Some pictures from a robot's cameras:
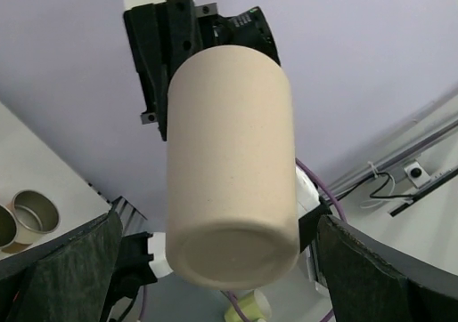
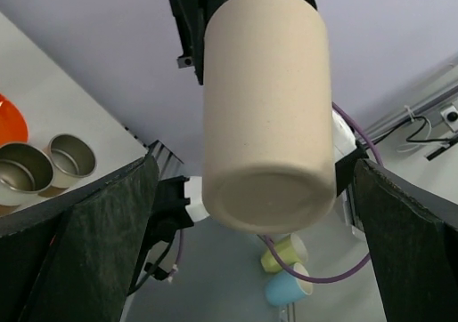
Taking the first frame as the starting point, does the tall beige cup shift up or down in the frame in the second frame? up
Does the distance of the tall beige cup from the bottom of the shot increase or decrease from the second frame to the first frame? decrease
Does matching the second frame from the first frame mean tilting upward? no
